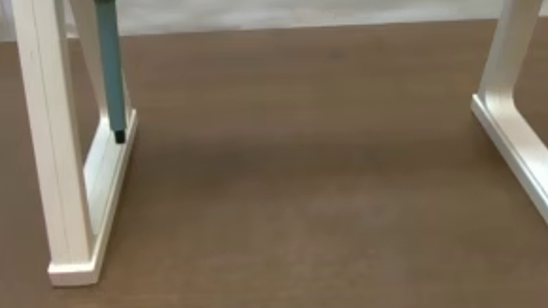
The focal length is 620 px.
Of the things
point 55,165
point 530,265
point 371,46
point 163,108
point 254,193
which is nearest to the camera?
point 55,165

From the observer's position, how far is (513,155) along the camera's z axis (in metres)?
0.410

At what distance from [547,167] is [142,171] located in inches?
10.38

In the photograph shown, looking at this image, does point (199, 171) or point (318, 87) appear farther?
point (318, 87)

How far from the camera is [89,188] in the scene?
15.09 inches

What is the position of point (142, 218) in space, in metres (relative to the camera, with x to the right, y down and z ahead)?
(-0.081, 0.039, 0.384)

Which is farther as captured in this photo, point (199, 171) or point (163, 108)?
point (163, 108)

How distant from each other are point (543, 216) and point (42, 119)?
0.290 meters

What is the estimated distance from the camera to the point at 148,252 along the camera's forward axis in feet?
1.181

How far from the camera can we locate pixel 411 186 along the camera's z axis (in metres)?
0.405

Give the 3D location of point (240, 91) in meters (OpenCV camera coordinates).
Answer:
(-0.028, -0.052, 0.511)

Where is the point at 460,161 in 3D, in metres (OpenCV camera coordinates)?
(0.126, 0.005, 0.425)

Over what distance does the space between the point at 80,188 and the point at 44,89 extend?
55 mm

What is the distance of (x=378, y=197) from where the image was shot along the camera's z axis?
0.396 metres

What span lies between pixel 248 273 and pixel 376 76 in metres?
0.247

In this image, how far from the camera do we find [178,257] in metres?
0.355

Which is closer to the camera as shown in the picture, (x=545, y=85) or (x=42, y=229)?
(x=42, y=229)

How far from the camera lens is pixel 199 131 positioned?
46.4cm

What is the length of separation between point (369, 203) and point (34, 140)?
0.201 meters

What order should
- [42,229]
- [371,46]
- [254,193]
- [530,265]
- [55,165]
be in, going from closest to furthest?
[55,165] < [530,265] < [42,229] < [254,193] < [371,46]

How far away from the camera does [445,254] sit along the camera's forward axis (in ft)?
1.162

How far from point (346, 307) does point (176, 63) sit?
0.310 m

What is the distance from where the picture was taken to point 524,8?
1.260 ft
